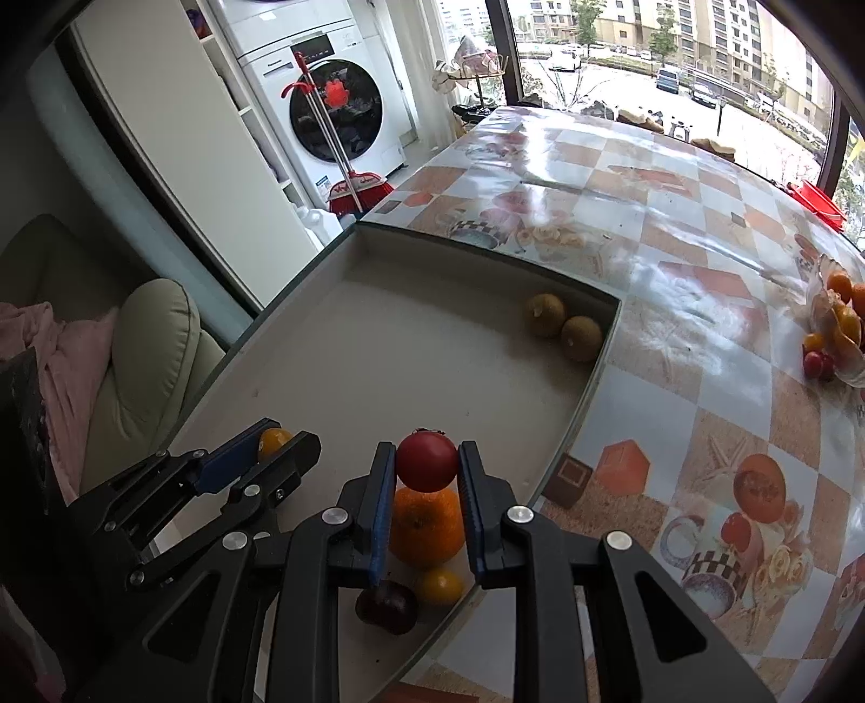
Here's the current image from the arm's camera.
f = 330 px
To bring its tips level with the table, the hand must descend 47 millimetres.
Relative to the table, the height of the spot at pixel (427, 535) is 37 millimetres.
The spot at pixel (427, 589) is 24 millimetres above the table.
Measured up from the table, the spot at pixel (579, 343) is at 20 millimetres.
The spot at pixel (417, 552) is 33 millimetres above the table.
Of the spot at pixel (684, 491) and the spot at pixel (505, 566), the spot at pixel (505, 566) is higher.
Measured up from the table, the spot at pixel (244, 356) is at 26 millimetres.
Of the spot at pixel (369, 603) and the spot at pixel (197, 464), the spot at pixel (197, 464) is higher.
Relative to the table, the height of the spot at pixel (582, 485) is 0 millimetres.
